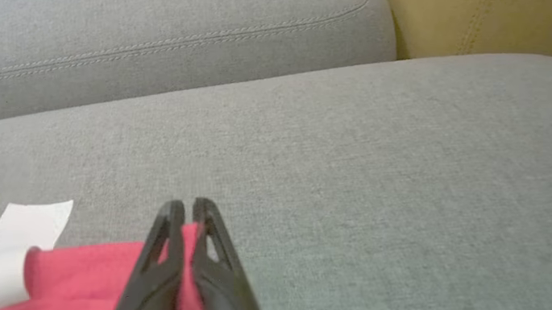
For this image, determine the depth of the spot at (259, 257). About 18.6 centimetres from the camera.
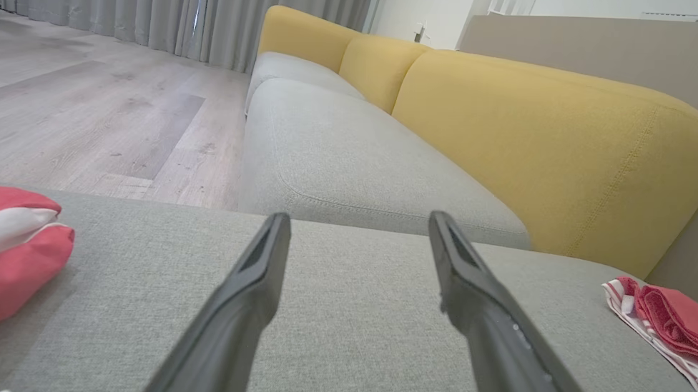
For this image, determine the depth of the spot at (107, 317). About 19.7 centimetres from the camera.
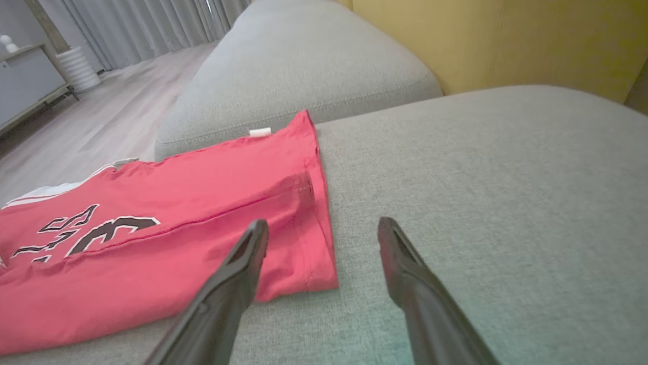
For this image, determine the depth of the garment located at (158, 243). About 18.8 centimetres from the camera.
